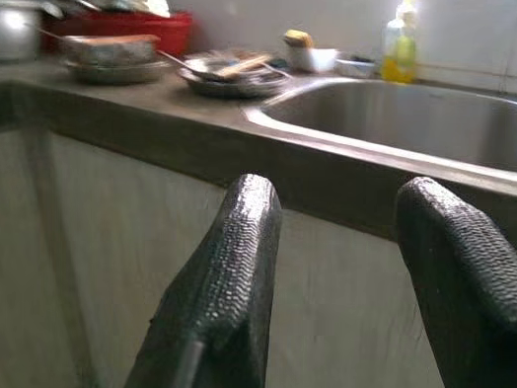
[request] In the robot's view, is the bowl at (126, 50) wider than 80 mm? True or false?
[reply] false
[request] Is the soap bottle more than 90 mm wide from edge to edge? True or false?
[reply] false
[request] In terms of the image's left and right, which way does the bowl at (126, 50) go to reach the soap bottle?
[reply] right
